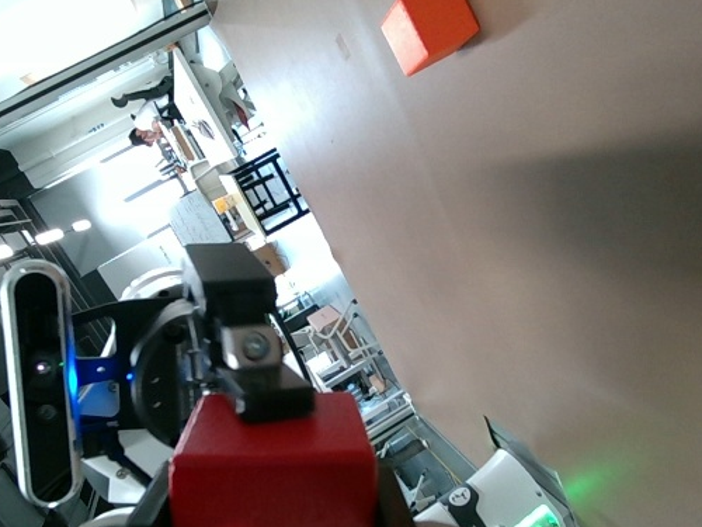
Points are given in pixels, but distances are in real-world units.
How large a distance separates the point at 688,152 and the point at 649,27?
0.072 m

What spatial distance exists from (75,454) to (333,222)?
3.221ft

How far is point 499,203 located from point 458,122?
8.4 centimetres

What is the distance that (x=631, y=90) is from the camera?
13.05 inches

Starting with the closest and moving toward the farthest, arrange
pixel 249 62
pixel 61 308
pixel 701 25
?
pixel 61 308 → pixel 701 25 → pixel 249 62

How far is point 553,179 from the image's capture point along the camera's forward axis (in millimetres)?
436

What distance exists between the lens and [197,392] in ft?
0.632

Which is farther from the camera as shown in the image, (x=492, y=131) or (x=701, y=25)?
(x=492, y=131)

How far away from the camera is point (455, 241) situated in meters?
0.663

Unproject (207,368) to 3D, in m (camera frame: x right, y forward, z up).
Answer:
(-0.048, 0.177, -0.035)

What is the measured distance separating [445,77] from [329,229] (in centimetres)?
78.2

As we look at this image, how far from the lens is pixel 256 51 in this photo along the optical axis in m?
1.019

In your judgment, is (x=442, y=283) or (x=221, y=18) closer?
(x=442, y=283)

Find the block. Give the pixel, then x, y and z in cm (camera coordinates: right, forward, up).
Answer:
[274, 510], at (-1.8, 12.5, -5.9)

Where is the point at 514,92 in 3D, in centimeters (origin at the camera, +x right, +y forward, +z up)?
(12.3, 42.6, 12.9)

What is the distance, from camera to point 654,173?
0.347 m

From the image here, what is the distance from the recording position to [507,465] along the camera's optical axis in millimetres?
853

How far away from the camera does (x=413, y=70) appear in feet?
1.484
